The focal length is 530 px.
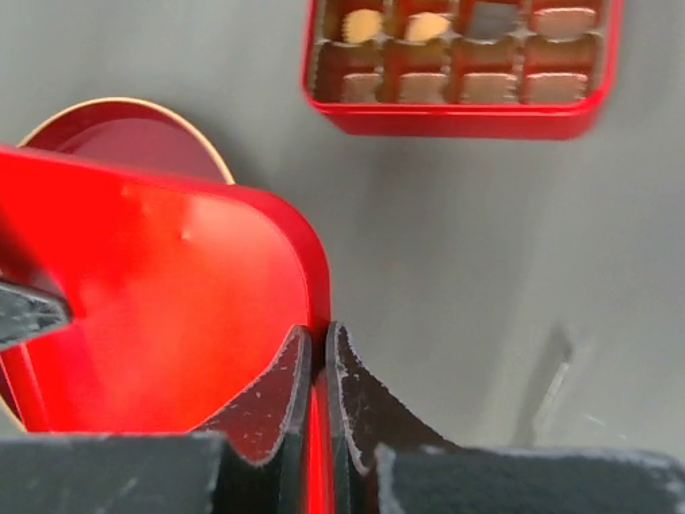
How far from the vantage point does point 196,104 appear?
0.441 m

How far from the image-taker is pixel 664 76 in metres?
0.323

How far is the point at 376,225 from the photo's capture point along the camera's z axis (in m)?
0.380

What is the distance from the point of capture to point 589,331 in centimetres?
32.8

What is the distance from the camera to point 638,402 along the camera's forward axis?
0.316 m

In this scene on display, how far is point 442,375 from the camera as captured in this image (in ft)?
1.170

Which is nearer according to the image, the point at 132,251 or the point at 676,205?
the point at 132,251

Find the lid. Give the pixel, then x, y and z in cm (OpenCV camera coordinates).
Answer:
(161,301), at (-6.9, 1.7, 19.9)

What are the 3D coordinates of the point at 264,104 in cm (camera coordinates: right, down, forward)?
(-6.2, -12.1, 41.8)

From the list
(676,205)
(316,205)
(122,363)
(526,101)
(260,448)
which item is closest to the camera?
(260,448)

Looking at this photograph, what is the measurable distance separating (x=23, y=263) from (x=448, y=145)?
26.6 cm

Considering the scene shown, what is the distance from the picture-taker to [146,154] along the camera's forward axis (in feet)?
1.483

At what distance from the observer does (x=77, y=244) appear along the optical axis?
0.689 feet

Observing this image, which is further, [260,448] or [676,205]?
[676,205]

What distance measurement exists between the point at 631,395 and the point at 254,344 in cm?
25.3

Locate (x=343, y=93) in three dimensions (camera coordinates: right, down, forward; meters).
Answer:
(0.000, -0.119, 0.388)

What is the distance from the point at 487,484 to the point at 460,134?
34.2 centimetres

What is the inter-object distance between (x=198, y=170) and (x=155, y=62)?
113mm
